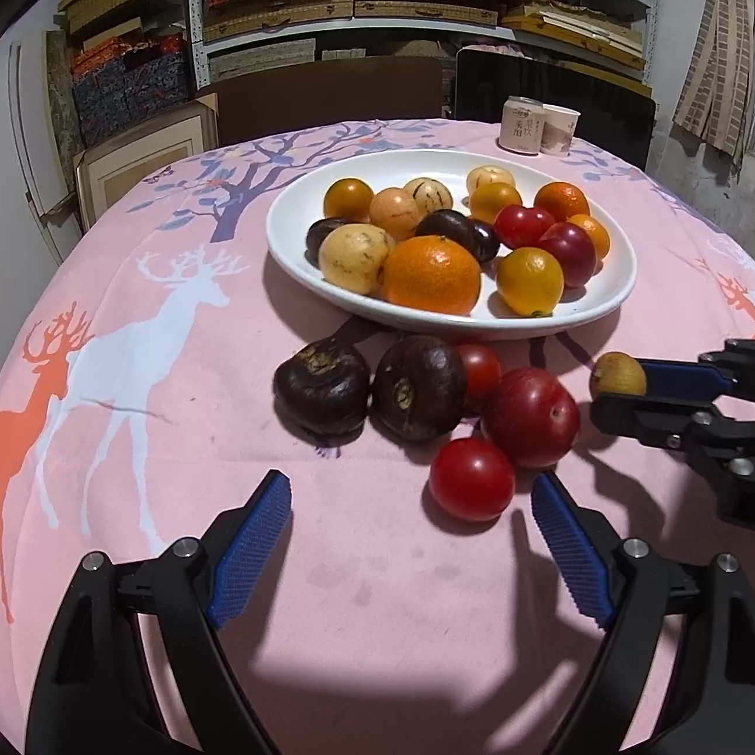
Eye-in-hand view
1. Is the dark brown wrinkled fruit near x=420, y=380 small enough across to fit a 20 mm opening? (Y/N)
N
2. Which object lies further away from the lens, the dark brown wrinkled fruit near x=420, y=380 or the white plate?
the white plate
